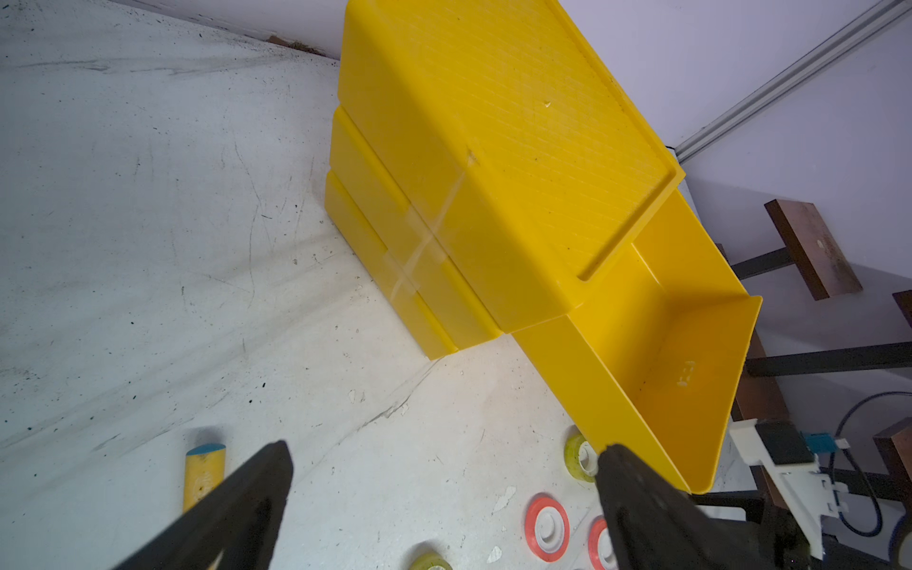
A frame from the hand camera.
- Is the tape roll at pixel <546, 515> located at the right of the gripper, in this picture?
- Yes.
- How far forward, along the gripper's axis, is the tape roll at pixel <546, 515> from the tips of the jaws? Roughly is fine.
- 15 centimetres.
